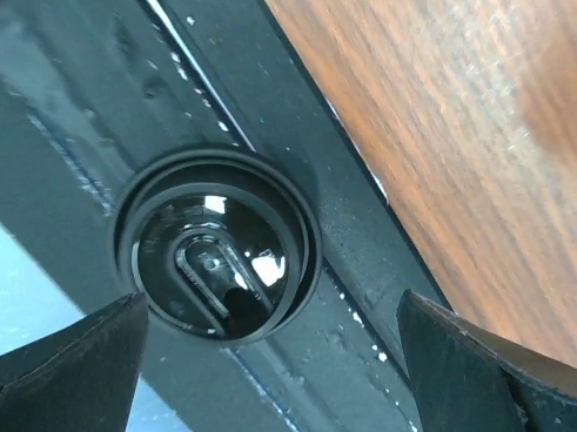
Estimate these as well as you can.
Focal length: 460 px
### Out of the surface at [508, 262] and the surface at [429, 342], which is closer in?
That would be the surface at [429, 342].

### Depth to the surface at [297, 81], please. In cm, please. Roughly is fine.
I'd say 18 cm.

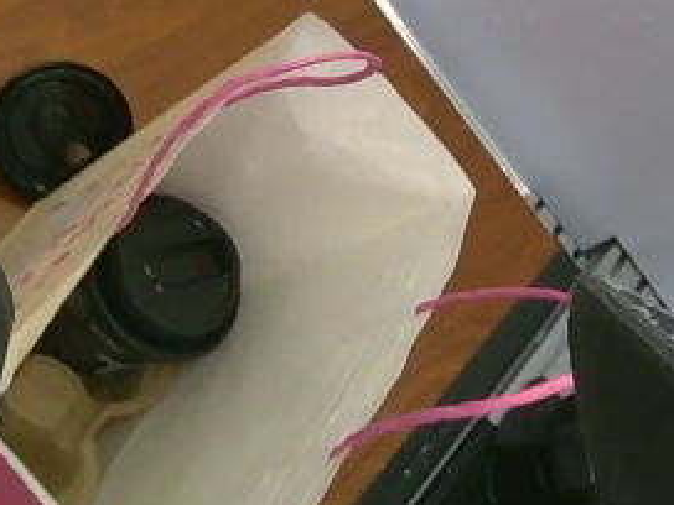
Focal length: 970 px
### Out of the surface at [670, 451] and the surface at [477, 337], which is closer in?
That would be the surface at [670, 451].

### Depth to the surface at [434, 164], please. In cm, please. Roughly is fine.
I'd say 44 cm.

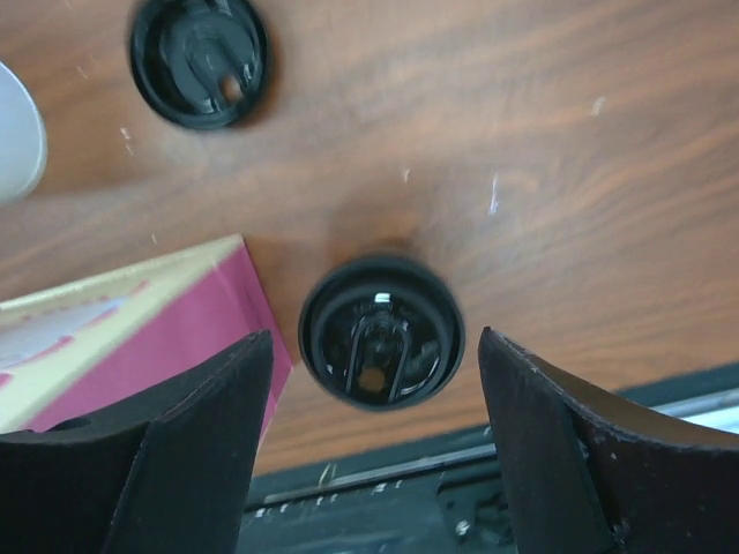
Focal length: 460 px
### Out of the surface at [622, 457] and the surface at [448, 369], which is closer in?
That would be the surface at [622, 457].

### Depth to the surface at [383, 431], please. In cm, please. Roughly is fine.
I'd say 38 cm.

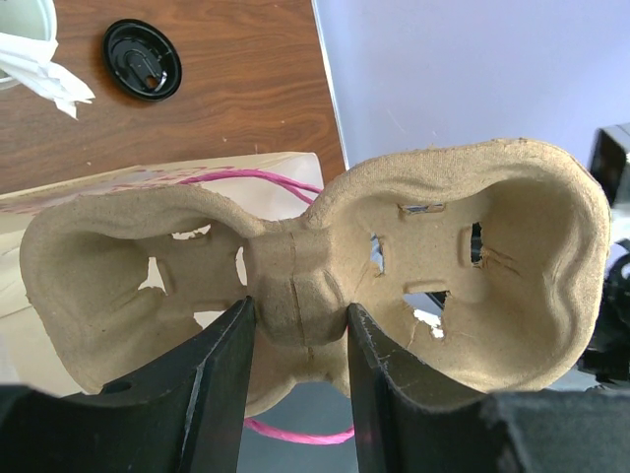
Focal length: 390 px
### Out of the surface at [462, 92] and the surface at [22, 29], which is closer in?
That would be the surface at [22, 29].

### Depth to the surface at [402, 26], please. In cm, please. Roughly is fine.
I'd say 68 cm.

